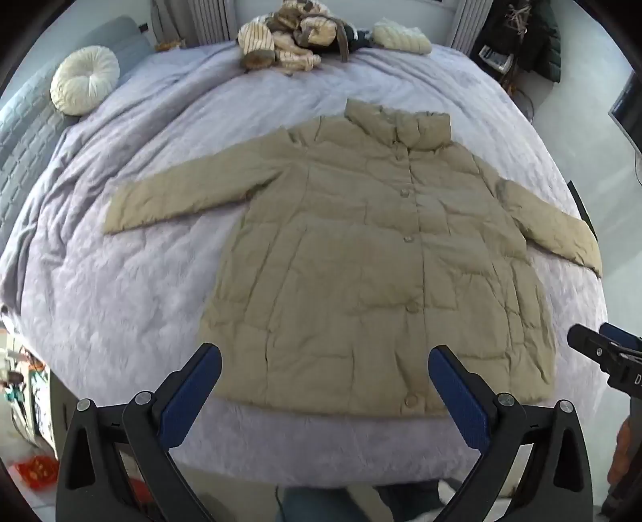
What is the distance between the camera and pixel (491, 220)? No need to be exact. 370 mm.
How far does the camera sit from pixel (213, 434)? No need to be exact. 255 mm.
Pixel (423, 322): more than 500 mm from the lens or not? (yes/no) No.
